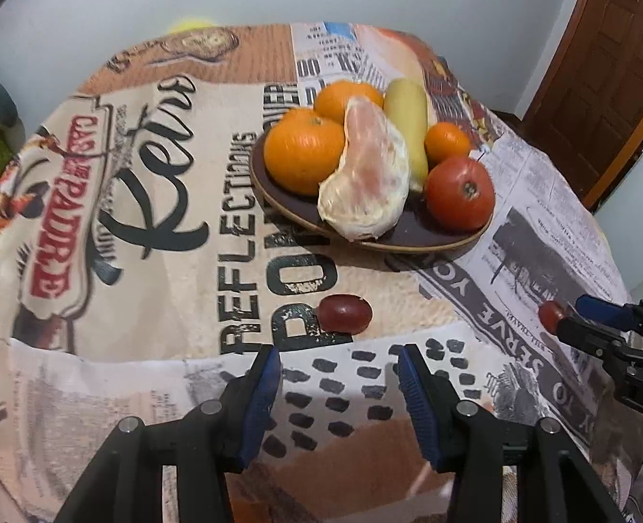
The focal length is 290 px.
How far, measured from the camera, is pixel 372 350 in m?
0.145

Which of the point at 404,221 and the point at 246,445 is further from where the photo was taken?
the point at 404,221

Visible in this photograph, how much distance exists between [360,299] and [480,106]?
0.402 m

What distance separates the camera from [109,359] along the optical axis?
0.414ft

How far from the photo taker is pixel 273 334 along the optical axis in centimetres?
14.8

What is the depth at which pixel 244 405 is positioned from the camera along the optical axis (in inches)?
3.07

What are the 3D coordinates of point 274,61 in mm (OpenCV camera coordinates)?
(-74, -292, 352)

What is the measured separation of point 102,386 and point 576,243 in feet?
1.354

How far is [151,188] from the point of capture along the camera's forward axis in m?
0.197

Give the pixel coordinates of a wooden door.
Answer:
[612,75]

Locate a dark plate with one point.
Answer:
(416, 239)

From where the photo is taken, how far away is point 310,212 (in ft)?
0.583

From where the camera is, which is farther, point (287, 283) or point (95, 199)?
point (95, 199)

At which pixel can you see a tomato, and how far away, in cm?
(459, 192), 15.6 cm

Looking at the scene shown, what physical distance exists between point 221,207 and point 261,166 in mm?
39

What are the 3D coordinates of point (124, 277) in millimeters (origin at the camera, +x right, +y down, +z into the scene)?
(-125, 8, 154)

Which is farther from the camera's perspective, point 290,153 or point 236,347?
point 290,153

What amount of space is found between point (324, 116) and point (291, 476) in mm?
249

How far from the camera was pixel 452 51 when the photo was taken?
117.7cm

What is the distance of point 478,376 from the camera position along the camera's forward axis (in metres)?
0.136
